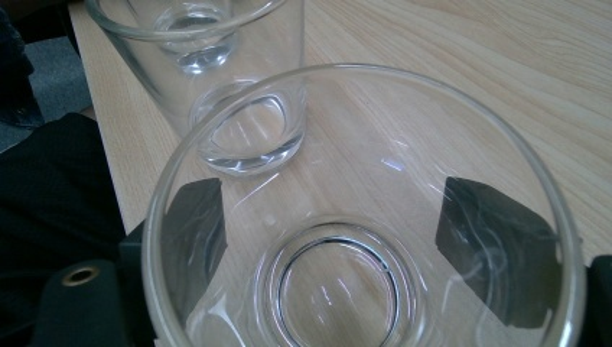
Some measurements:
<question>What's the depth to the point at (x=557, y=109)? Reply in plain English.</question>
<answer>7 in.</answer>
<question>What's the depth to the point at (x=124, y=165)? Reply in plain English.</question>
<answer>7 in.</answer>
<question>What's the depth to the point at (x=163, y=136)? Reply in plain English.</question>
<answer>7 in.</answer>
